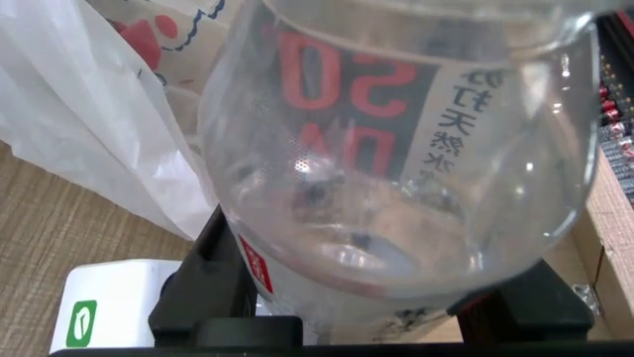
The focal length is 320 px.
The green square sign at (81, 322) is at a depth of 13.7 cm.
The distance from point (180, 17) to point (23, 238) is 15.1 cm.
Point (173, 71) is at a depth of 21.3 cm.
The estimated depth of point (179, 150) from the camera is 13.7 cm.
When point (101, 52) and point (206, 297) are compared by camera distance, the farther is point (101, 52).
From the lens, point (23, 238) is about 14.4 cm away.
